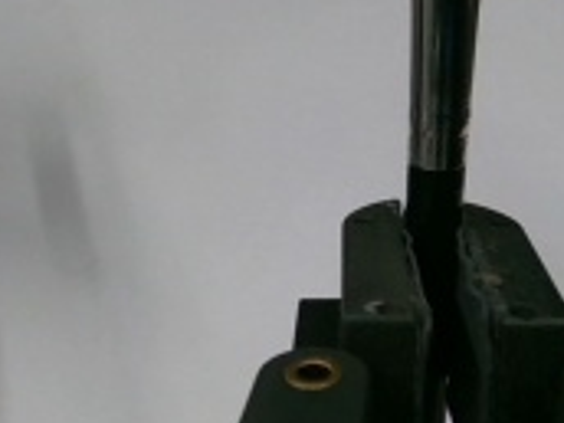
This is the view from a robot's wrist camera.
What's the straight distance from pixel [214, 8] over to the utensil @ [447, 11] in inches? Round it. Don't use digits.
Seventeen inches.

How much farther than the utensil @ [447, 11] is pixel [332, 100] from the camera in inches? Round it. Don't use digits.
Thirteen inches.

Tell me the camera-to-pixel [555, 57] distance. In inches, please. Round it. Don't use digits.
Sixteen inches.

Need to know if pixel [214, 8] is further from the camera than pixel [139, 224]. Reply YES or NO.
YES.

